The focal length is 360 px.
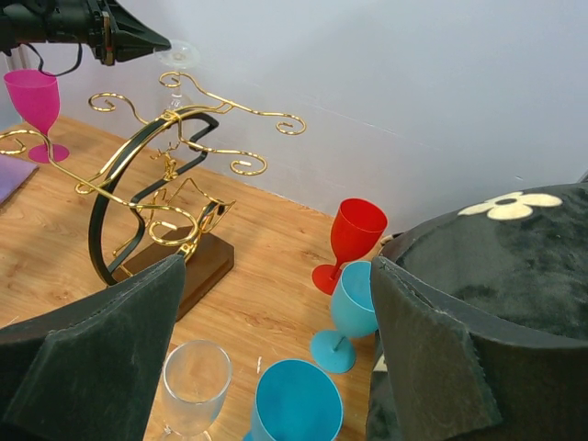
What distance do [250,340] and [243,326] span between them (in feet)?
0.085

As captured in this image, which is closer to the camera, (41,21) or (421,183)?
(41,21)

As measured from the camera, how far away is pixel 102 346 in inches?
3.35

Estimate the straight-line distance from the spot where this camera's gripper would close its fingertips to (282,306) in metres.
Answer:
0.477

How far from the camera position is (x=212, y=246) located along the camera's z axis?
25.74 inches

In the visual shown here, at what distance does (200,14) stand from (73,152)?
41.4cm

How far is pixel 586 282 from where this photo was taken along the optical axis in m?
0.349

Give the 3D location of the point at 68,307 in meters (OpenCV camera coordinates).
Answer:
(-0.057, 0.023, 0.091)

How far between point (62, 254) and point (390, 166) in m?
0.615

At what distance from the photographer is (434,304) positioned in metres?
0.092

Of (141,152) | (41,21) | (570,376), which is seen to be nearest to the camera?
(570,376)

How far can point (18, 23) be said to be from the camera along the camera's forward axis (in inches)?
16.74

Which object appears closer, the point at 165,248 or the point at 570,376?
the point at 570,376

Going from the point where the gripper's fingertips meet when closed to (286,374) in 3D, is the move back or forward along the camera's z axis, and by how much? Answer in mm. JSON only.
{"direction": "forward", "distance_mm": 215}

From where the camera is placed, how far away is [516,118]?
608mm

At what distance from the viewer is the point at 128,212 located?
68.9 centimetres

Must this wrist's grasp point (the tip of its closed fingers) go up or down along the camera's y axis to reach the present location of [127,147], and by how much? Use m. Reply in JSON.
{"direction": "up", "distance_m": 0.096}

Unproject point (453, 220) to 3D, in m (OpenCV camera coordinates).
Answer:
(0.237, 0.003, 0.521)

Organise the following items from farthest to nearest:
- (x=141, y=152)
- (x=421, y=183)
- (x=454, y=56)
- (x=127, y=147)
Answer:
(x=141, y=152) > (x=421, y=183) > (x=454, y=56) > (x=127, y=147)

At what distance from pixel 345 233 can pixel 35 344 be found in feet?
1.708

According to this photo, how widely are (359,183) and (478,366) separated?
718 mm

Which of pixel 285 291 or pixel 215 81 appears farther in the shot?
pixel 215 81

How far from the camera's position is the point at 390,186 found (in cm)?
74.9

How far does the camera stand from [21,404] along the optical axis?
0.202 ft

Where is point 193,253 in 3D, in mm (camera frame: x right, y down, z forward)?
(-169, 60, 619)

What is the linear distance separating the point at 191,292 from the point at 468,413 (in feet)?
1.761

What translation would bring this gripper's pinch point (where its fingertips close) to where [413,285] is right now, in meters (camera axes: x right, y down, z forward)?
(0.044, 0.001, -0.040)
